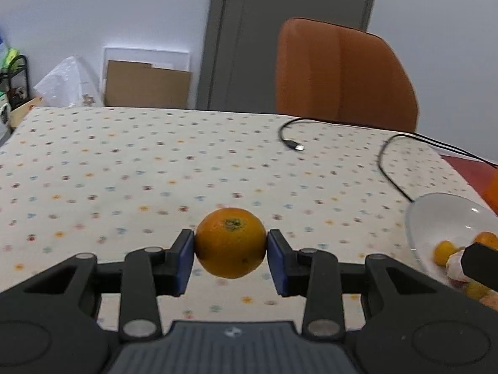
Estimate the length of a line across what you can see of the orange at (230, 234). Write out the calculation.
Real span ≈ 3.3 cm
Edges: (230, 207), (230, 278)
Apparent span = 278 − 207 = 71 px
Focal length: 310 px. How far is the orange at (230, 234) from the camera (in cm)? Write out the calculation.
Distance from the camera = focal length × real span ÷ apparent span = 310 × 3.3 ÷ 71 = 14.4 cm
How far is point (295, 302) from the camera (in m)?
0.218
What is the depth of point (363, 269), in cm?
9.4
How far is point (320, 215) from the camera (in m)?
0.308
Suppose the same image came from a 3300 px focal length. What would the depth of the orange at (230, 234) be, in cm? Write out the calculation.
Distance from the camera = focal length × real span ÷ apparent span = 3300 × 3.3 ÷ 71 = 153.4 cm
